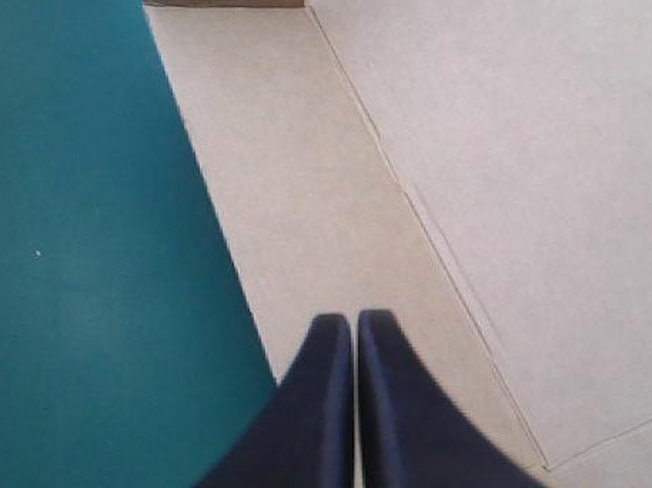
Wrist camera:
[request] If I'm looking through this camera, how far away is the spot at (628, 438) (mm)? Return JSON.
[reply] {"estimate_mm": 296}
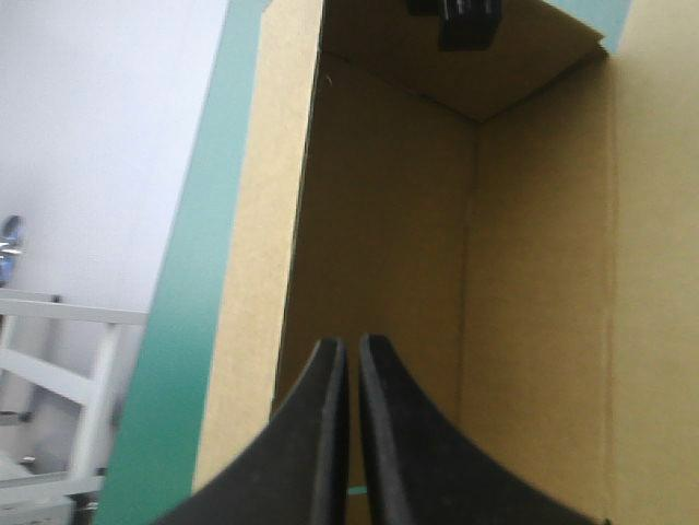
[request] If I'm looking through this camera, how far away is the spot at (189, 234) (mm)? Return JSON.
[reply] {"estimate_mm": 644}
